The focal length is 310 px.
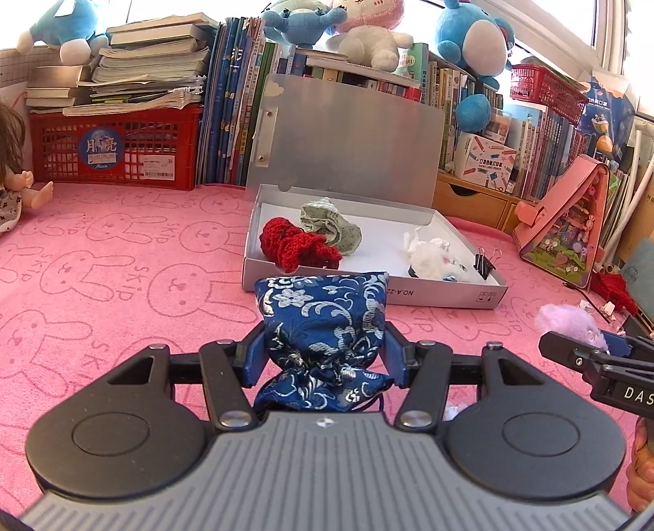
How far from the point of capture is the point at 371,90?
45.1 centimetres

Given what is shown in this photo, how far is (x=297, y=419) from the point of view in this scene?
6.0 centimetres

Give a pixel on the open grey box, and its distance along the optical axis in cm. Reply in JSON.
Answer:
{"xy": [446, 296], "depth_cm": 30.5}

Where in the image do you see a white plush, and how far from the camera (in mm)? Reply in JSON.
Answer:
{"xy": [433, 257], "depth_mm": 313}

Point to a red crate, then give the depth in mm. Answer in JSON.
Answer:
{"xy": [115, 149], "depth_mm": 409}

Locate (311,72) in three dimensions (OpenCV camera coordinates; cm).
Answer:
(-2.6, -31.3, 45.0)

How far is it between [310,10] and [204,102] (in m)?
0.257

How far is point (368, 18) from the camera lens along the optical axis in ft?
1.475

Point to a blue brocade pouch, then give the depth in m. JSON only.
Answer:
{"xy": [323, 315], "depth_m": 0.133}

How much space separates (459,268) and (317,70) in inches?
15.31

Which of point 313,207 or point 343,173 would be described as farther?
point 343,173

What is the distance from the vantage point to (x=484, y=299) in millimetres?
316

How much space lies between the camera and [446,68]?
0.487 metres

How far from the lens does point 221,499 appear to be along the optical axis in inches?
1.43

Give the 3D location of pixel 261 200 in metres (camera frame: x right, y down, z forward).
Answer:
(-0.098, -0.085, 0.449)

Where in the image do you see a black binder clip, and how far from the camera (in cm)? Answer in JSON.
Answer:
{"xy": [484, 264], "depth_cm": 36.0}

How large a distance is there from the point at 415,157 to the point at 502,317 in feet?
0.987

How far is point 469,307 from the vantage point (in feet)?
1.048

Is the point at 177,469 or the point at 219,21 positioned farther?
the point at 219,21

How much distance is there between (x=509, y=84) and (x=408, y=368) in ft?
2.618

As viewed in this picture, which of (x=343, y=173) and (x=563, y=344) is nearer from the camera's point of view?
(x=563, y=344)

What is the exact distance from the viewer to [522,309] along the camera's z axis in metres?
0.349
